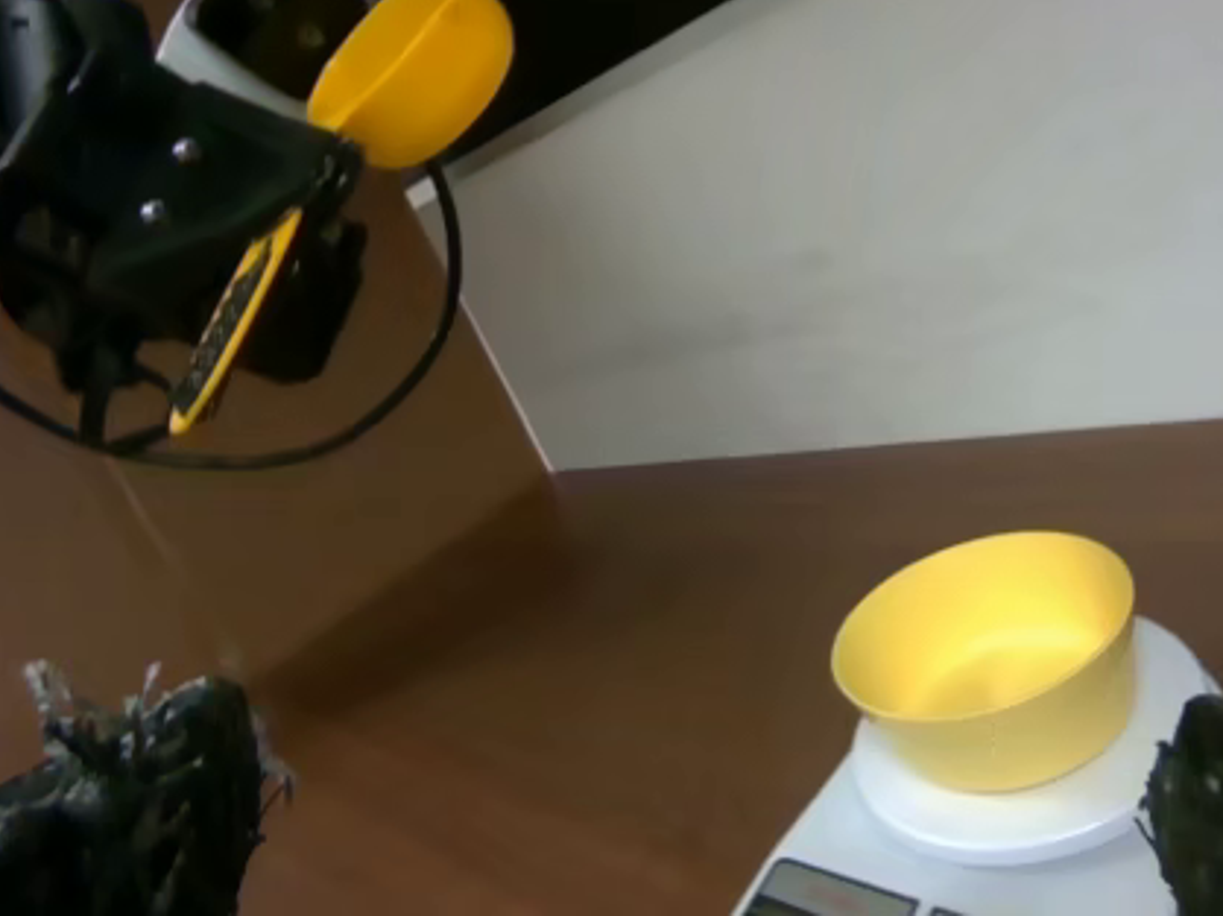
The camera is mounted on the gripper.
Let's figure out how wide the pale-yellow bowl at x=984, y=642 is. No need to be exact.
Probably around 115 mm.
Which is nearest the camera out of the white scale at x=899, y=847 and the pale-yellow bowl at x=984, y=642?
The nearer one is the white scale.
